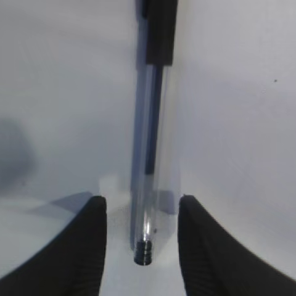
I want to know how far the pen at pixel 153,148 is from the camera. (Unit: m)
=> 0.124
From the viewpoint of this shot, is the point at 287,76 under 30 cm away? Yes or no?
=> yes
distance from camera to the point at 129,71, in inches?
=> 4.6
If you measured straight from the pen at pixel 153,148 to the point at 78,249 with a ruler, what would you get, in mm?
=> 55
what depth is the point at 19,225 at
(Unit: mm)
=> 130
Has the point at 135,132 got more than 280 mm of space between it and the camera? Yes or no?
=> no
